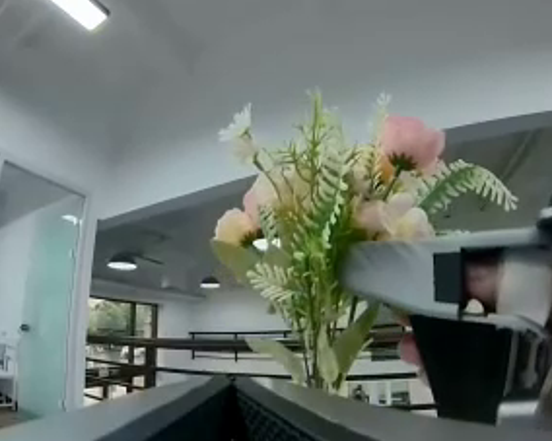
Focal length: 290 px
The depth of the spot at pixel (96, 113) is 281 cm.
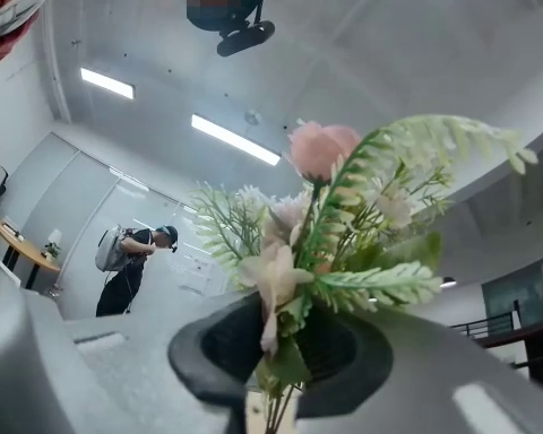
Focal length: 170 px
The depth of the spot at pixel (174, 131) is 278 cm.
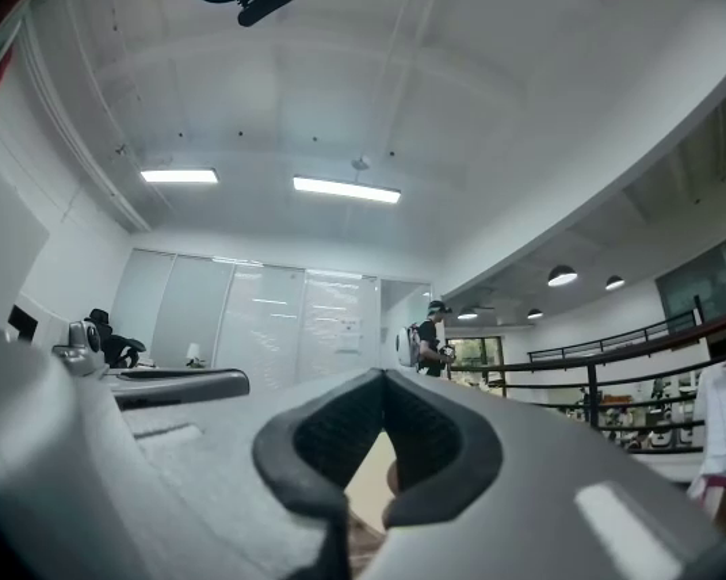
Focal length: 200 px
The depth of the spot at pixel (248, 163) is 255 cm.
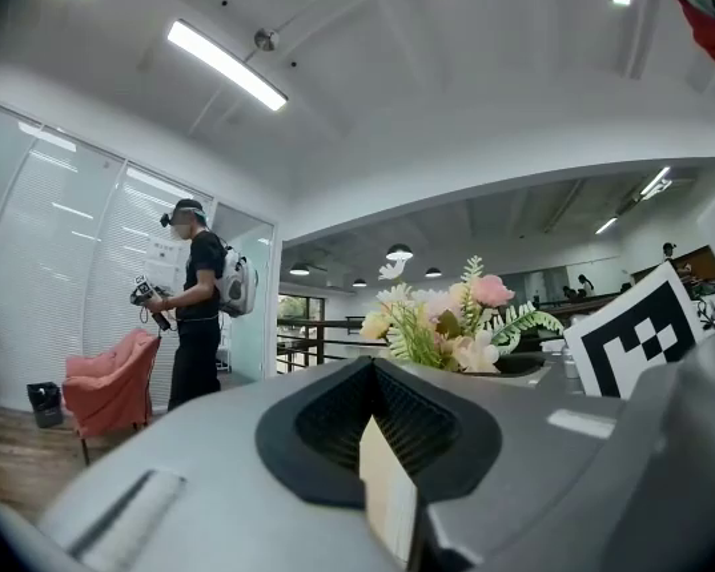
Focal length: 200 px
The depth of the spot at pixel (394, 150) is 209 cm.
